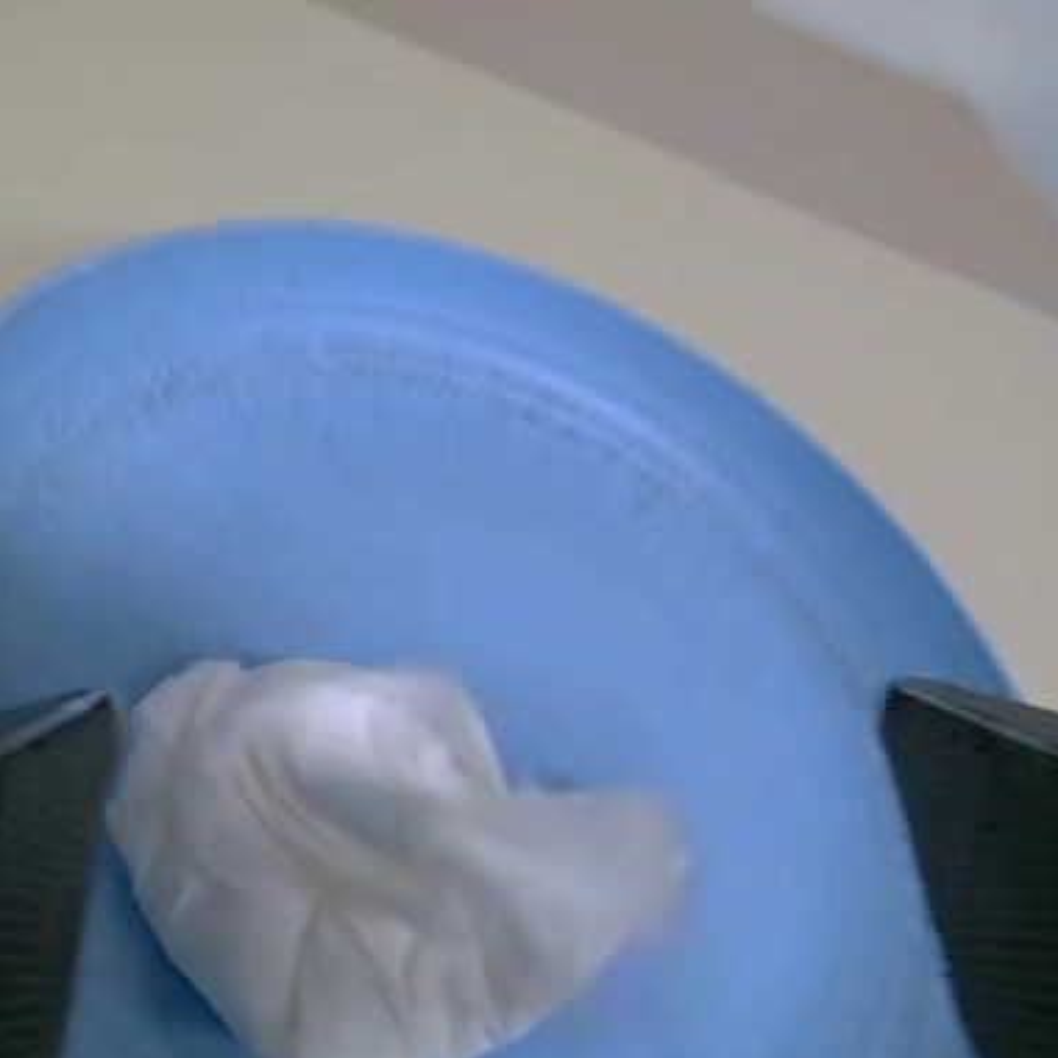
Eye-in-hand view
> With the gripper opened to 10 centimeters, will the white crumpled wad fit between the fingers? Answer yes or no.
Yes.
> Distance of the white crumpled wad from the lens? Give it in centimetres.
13.9
